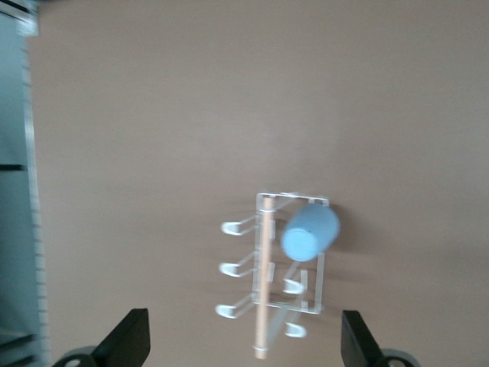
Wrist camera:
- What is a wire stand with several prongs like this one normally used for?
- Holding cups or mugs
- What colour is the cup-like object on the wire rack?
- Light blue
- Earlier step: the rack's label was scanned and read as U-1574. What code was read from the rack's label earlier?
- The code read from the label was U-1574.
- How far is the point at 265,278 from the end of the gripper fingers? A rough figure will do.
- about 13 inches
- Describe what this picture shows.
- A view down past two dark gripper fingers shows a white wire rack with a rounded item on it, against a plain brownish surface.
